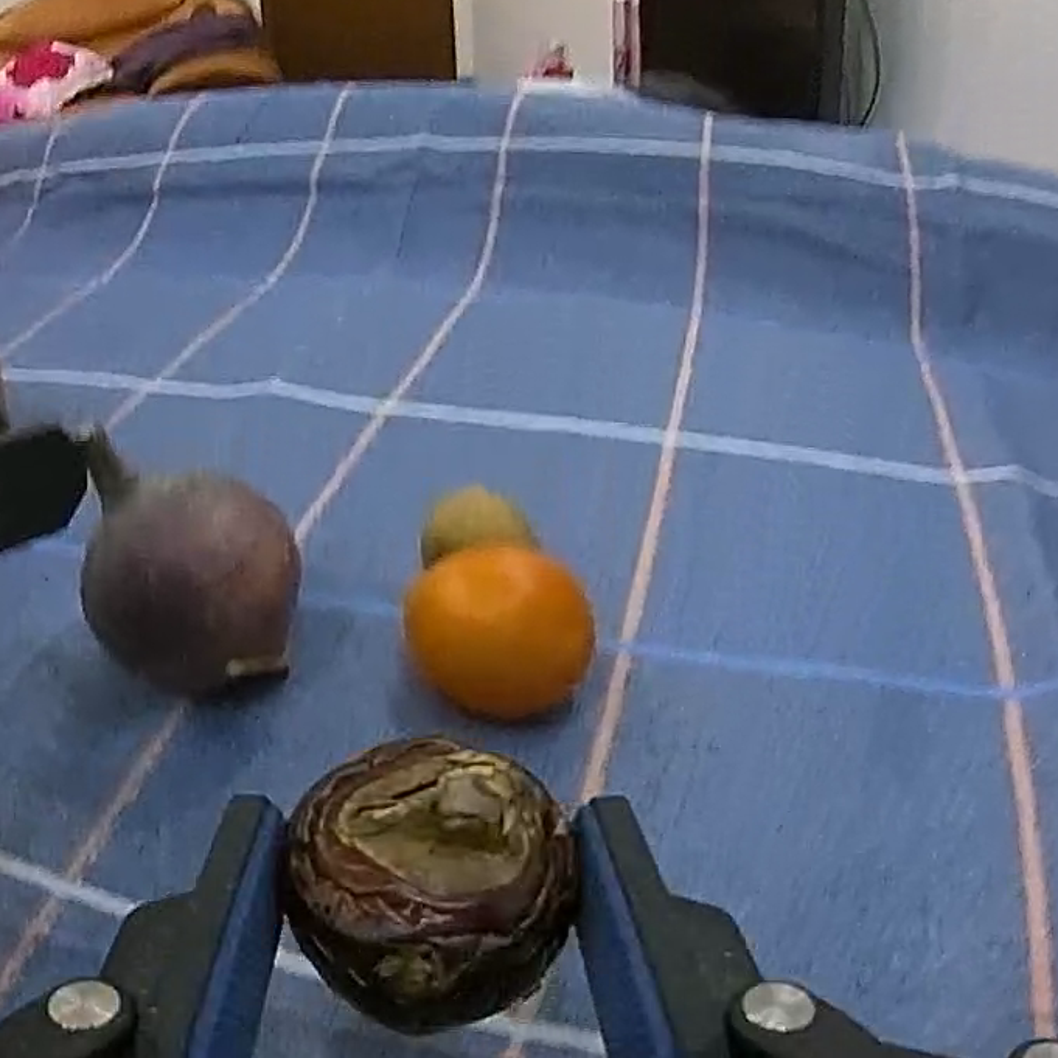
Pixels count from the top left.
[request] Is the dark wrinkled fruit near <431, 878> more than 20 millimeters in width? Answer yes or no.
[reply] Yes
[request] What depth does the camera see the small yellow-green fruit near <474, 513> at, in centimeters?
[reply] Roughly 22 centimeters
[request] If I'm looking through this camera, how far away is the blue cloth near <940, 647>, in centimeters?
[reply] Roughly 20 centimeters
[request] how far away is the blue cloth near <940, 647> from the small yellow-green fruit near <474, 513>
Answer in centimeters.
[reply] Roughly 11 centimeters
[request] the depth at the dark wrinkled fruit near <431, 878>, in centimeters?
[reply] Roughly 11 centimeters
